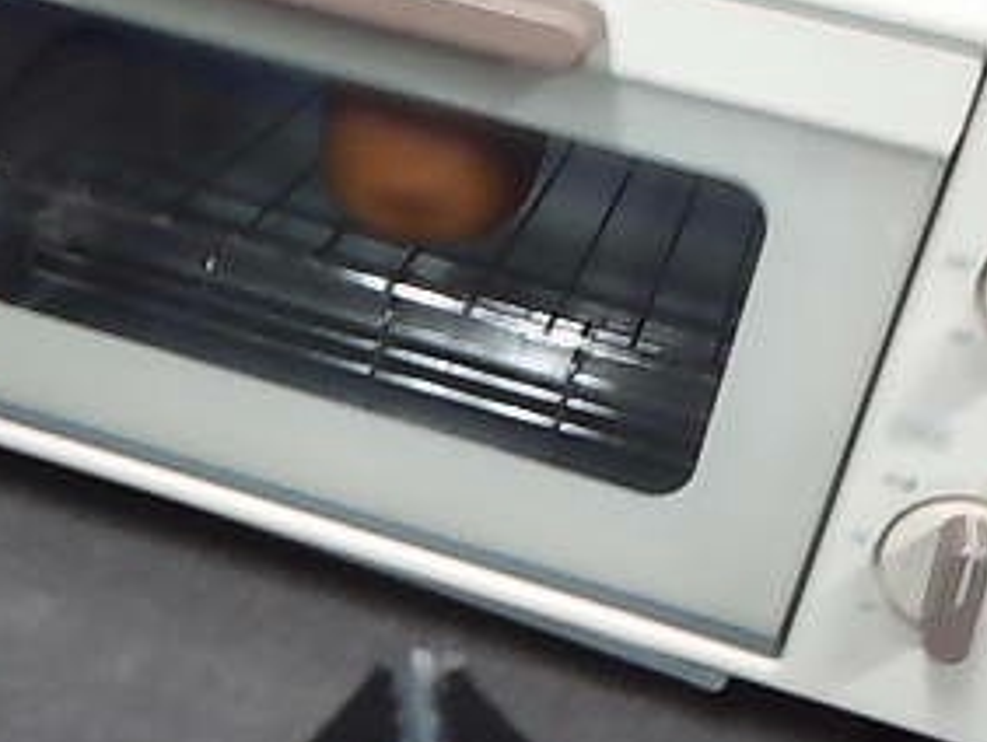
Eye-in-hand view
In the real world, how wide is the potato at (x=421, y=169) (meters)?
0.033 meters
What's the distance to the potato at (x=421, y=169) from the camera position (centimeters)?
37.7 centimeters
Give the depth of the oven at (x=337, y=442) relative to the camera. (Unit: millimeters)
417 millimeters
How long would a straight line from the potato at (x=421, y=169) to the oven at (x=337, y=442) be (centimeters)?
8.1 centimeters
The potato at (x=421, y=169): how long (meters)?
0.049 meters
